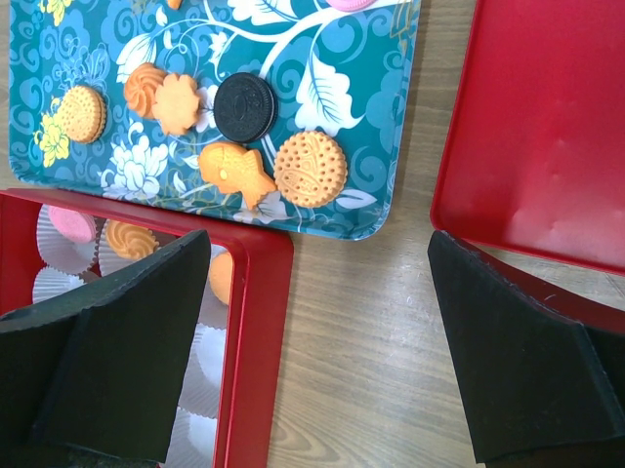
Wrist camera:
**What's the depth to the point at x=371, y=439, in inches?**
9.9 in

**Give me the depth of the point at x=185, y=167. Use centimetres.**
29.2 cm

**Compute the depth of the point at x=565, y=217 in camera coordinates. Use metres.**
0.196 m

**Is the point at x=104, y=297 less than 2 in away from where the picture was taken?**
No

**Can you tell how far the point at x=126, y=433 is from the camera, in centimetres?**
9.2 cm

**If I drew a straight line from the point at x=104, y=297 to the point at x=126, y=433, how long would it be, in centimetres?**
3.5 cm

